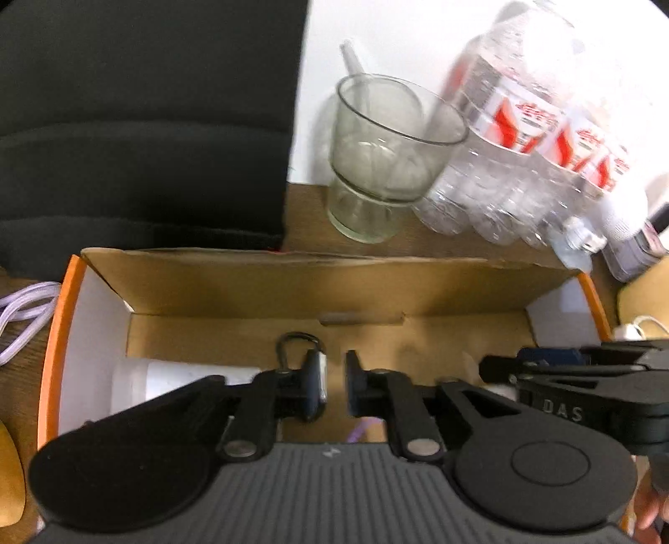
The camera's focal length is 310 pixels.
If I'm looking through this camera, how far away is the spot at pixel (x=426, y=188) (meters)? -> 0.189
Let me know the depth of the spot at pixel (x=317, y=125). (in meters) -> 0.210
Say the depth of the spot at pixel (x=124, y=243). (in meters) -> 0.139
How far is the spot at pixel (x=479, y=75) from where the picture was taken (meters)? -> 0.152
